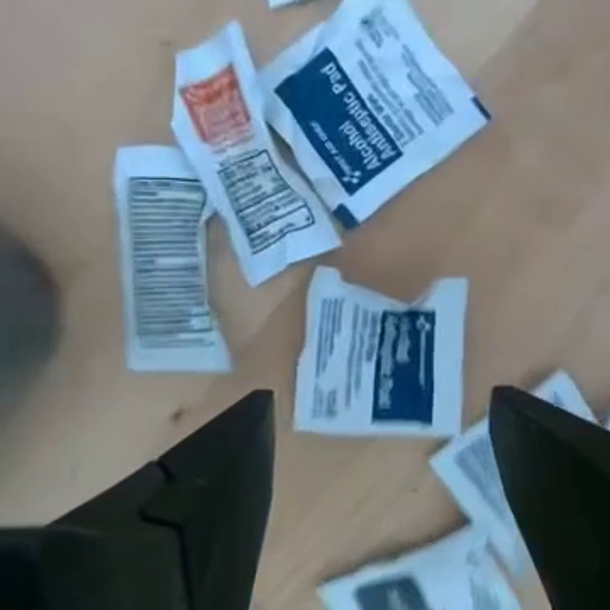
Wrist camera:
Query: Tell me the up/down offset of the white packet seen at [265, 202] relative to the end effector's line of sight in the wrist image. Reply in plain English.
Result: Looking through the wrist camera, the vertical separation between the gripper's forward line and the white packet seen at [265, 202] is 3.2 cm up.
Query: What lateral offset do the fingertips have to make up to be aligned with the blue label seen at [351, 141]? Reply in plain English.
Result: The arm's lateral step to align the jaws with the blue label seen at [351, 141] is 0.4 cm to the left.
Query: Left or right of the gripper: the white packet seen at [265, 202]? Reply in plain English.
Result: Relative to the gripper, the white packet seen at [265, 202] is on the left.
Query: Measured only along the gripper's pointing direction, how far away from the fingertips is the white packet seen at [265, 202]? Reply in plain English.
Result: Along where the gripper points, the separation between its tips and the white packet seen at [265, 202] is 5.3 cm.
Query: So how far away from us is the blue label seen at [351, 141] in this picture? Reply in plain English.
Result: From the lens, the blue label seen at [351, 141] is about 14.8 cm away.
